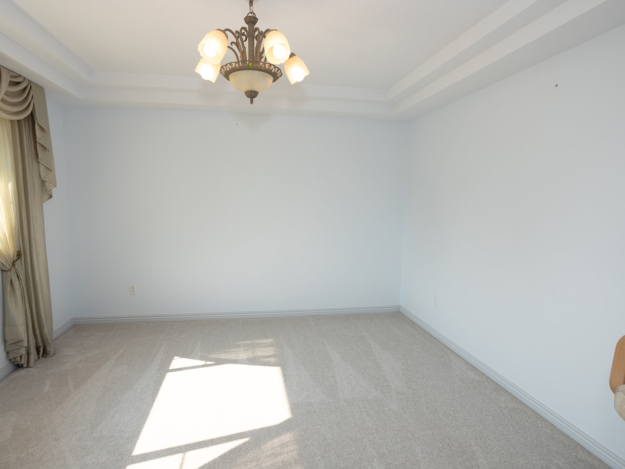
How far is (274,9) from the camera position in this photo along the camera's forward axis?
210cm

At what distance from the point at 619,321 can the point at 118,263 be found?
438 centimetres

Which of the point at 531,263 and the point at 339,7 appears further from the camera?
the point at 531,263

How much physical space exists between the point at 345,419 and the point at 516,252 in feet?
5.92

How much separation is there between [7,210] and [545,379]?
431 cm

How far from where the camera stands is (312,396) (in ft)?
8.29

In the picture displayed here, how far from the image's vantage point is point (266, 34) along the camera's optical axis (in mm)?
1931

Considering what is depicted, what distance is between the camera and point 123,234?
3.70 metres

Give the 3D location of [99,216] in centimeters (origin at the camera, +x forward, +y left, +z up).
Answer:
(363, 241, 20)

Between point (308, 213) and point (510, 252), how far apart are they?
2183mm

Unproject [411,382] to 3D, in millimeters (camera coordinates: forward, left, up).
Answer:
(2766, -815, -1223)

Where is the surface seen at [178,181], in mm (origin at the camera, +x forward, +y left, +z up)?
(3742, 1548, 612)

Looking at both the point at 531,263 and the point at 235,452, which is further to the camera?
the point at 531,263

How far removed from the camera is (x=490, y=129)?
2.88 m

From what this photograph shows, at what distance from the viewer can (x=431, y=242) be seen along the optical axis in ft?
12.4

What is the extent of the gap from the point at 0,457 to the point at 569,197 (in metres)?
3.81

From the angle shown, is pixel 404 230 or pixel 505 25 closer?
pixel 505 25

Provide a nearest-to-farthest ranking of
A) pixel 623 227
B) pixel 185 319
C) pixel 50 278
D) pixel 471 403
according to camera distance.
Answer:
1. pixel 623 227
2. pixel 471 403
3. pixel 50 278
4. pixel 185 319

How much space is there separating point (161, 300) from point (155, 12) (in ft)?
9.67

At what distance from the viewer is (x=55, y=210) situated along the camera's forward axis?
3.33m

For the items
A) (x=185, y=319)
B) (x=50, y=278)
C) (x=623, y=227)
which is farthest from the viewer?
(x=185, y=319)

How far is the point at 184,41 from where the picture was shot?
2510 mm

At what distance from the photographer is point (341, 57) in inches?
111
